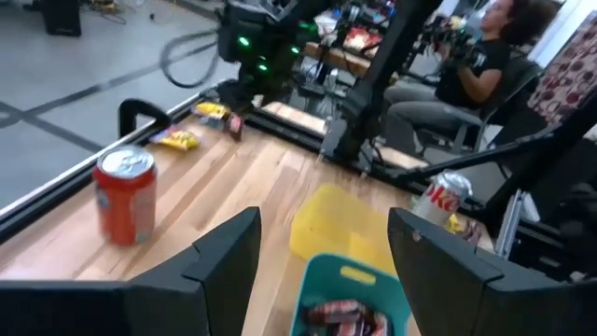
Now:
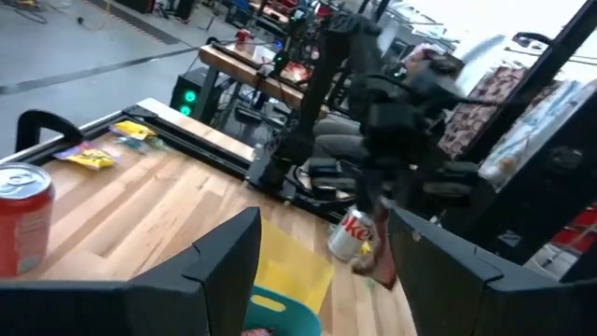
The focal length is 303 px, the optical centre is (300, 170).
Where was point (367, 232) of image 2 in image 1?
[456, 203]
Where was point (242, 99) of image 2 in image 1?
[304, 74]
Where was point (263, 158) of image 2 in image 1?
[336, 129]
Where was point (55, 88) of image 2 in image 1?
[138, 81]
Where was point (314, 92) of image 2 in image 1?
[391, 54]
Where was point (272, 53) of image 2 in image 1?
[333, 22]
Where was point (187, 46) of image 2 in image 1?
hidden
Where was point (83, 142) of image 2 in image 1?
[171, 125]
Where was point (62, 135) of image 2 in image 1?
[154, 120]
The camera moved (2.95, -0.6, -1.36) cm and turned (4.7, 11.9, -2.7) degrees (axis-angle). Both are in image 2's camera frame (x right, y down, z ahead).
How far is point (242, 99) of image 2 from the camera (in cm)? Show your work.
Same point in image 1: (304, 74)
Lens distortion: small
Without the rotation = (304, 74) rotated by (-4.7, -11.9, 2.7) degrees = (245, 98)
Disparity in x = 245 - 242 = 3 px, too small to triangulate
Depth ≈ 291.6 cm
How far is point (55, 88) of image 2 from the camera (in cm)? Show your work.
Same point in image 1: (138, 81)
Lens distortion: small
Without the rotation = (138, 81) rotated by (-4.7, -11.9, 2.7) degrees = (56, 87)
Disparity in x = 56 - 55 = 1 px, too small to triangulate
Depth ≈ 224.0 cm
